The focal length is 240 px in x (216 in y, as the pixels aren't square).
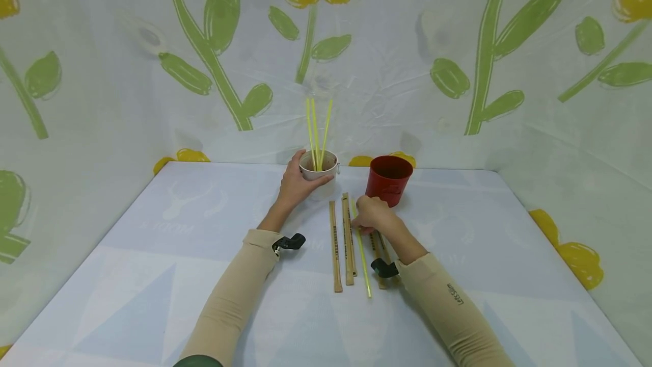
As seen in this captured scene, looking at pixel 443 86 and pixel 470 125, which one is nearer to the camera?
pixel 443 86

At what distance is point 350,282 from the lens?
46.1 cm

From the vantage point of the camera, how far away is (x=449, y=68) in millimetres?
540

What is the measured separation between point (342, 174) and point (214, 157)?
388 millimetres

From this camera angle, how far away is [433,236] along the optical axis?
54.7cm

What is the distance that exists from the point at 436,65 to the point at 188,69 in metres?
0.561

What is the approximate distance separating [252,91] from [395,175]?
0.406 m

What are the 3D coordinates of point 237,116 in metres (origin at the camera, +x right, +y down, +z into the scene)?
(-0.234, -0.192, 0.618)

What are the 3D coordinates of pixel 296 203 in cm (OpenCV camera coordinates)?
(-6.6, 4.7, 49.6)

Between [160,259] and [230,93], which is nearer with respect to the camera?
[160,259]

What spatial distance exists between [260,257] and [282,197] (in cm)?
14.2

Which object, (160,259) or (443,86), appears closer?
(160,259)

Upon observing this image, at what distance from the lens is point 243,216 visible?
0.582 meters

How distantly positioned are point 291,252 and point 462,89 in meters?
0.578

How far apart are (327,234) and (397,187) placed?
7.86 inches

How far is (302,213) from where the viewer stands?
1.946ft

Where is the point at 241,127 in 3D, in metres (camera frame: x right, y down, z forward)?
(-0.232, -0.165, 0.642)

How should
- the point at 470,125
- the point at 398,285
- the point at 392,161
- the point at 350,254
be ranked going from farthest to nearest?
1. the point at 470,125
2. the point at 392,161
3. the point at 350,254
4. the point at 398,285

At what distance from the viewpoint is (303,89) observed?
0.576m

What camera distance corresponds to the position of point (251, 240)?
0.430 m

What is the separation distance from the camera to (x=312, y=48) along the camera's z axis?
51.9cm

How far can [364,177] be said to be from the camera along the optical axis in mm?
708

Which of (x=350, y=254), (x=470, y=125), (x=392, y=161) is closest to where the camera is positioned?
(x=350, y=254)
